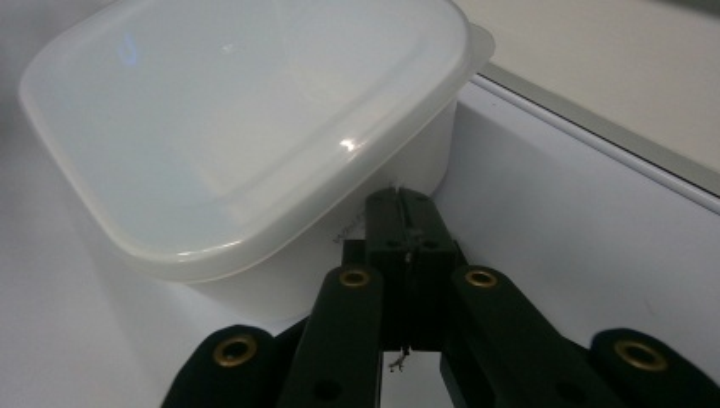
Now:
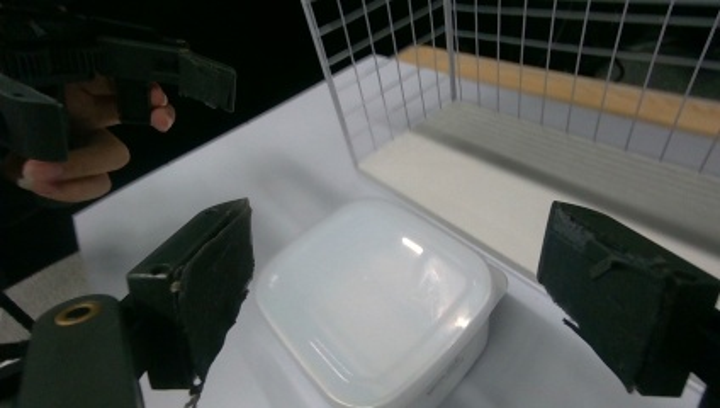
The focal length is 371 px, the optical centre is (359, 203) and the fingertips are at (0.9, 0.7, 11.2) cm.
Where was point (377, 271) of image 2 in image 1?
[247, 32]
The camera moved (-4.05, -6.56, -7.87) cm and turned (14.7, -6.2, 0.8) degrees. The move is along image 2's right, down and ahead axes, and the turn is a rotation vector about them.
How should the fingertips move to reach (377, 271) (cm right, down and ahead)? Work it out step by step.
Match in image 1: (247, 32)
Lens distortion: small
Without the rotation = (247, 32) rotated by (-14.7, 6.2, -0.8) degrees = (295, 141)
Shift in y = 141 − 271 = -130 px
Pixels from centre = 141 − 203 = -62 px
Depth = (focal length × move down − pixels from centre × move ahead) ÷ shift = (371 × (-6.56) − (-62) × (-7.87)) ÷ (-130) = (-2433.76 − 487.94) ÷ (-130) = -2921.7 ÷ (-130) = 22.5 cm
Right of the camera = (x − centre x) × depth ÷ focal length = (377 − 359) × 22.5 ÷ 371 = 1.1 cm
Down from the camera = (y − centre y) × depth ÷ focal length = (271 − 203) × 22.5 ÷ 371 = 4.1 cm
From the fingertips = (right, down, depth) − fingertips = (1.1, 4.1, 22.5) − (0.9, 0.7, 11.2) = (0.2, 3.4, 11.3) cm
Between the fingers? no
